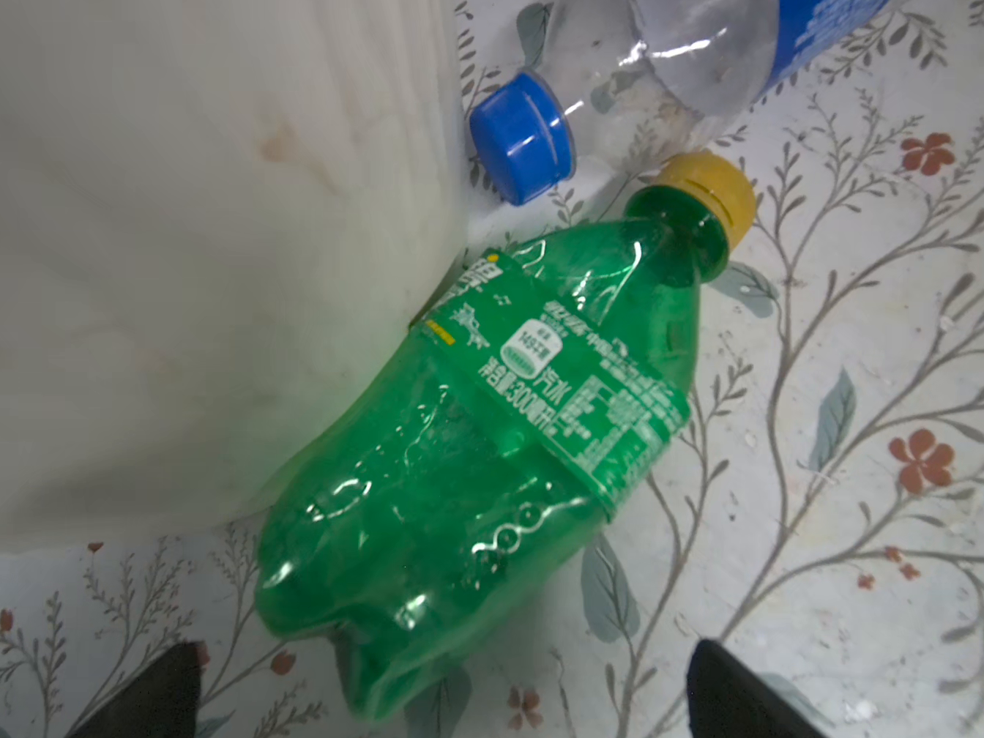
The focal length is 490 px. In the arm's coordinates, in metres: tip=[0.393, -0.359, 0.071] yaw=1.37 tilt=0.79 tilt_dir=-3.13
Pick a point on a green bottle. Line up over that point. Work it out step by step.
Green bottle: at (520, 412)
Where the gripper would land: (446, 664)
Gap right in the image ≈ 0.018 m
Gap up in the image ≈ 0.051 m
Image right, in the arm's axes = (cos(yaw), sin(yaw)) = (cos(1.37), sin(1.37)) = (0.199, 0.980)
Image up, in the arm's axes = (-sin(yaw), cos(yaw)) = (-0.980, 0.199)
Move = gap right × image right + gap up × image up = 0.018 × (0.199, 0.980) + 0.051 × (-0.980, 0.199) = (-0.046, 0.028) m
Goal = tip + move = (0.393, -0.359) + (-0.046, 0.028) = (0.347, -0.331) m
Length of the move = √((-0.046)² + 0.028²) = 0.054 m
Already lined up (within 0.02 m)? 0.054 ≥ 0.02, so no
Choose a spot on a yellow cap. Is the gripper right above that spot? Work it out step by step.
Yellow cap: at (701, 174)
Where the gripper would land: (446, 664)
Gap right in the image ≈ 0.069 m
Gap up in the image ≈ 0.111 m
Image right, in the arm's axes = (cos(yaw), sin(yaw)) = (cos(1.37), sin(1.37)) = (0.199, 0.980)
Image up, in the arm's axes = (-sin(yaw), cos(yaw)) = (-0.980, 0.199)
Move = gap right × image right + gap up × image up = 0.069 × (0.199, 0.980) + 0.111 × (-0.980, 0.199) = (-0.095, 0.090) m
Goal = tip + move = (0.393, -0.359) + (-0.095, 0.090) = (0.298, -0.269) m
Length of the move = √((-0.095)² + 0.090²) = 0.131 m
Lined up (within 0.02 m)? 0.131 ≥ 0.02, so no
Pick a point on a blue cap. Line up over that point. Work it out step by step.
Blue cap: at (520, 131)
Where the gripper would land: (446, 664)
Gap right in the image ≈ 0.023 m
Gap up in the image ≈ 0.124 m
Image right, in the arm's axes = (cos(yaw), sin(yaw)) = (cos(1.37), sin(1.37)) = (0.199, 0.980)
Image up, in the arm's axes = (-sin(yaw), cos(yaw)) = (-0.980, 0.199)
Move = gap right × image right + gap up × image up = 0.023 × (0.199, 0.980) + 0.124 × (-0.980, 0.199) = (-0.117, 0.047) m
Goal = tip + move = (0.393, -0.359) + (-0.117, 0.047) = (0.276, -0.312) m
Length of the move = √((-0.117)² + 0.047²) = 0.126 m
Already lined up (within 0.02 m)? 0.126 ≥ 0.02, so no
